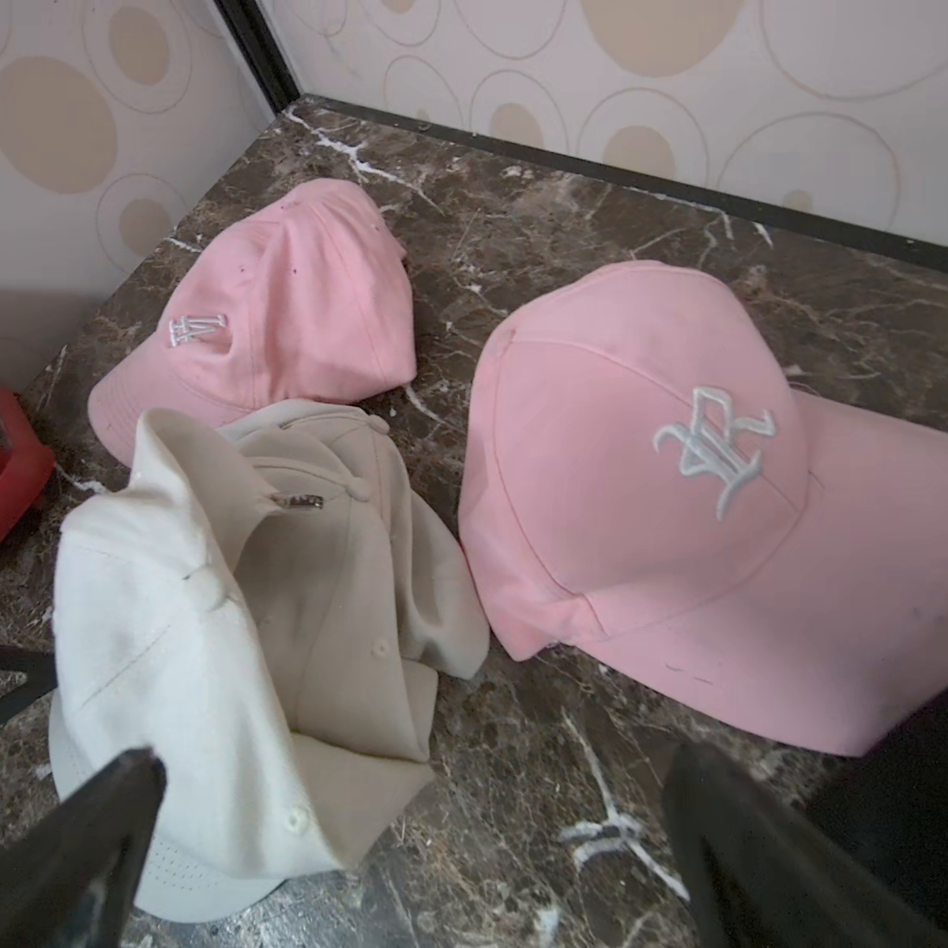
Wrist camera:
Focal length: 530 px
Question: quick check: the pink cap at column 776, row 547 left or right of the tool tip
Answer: Right.

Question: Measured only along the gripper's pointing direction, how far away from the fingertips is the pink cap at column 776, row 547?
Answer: I'd say 11.9 centimetres.

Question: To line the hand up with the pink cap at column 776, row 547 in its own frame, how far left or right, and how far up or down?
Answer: The gripper should go 14.4 centimetres to the right and 3.5 centimetres down.

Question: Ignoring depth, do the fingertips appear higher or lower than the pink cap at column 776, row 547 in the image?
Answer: The fingertips are lower in the image.

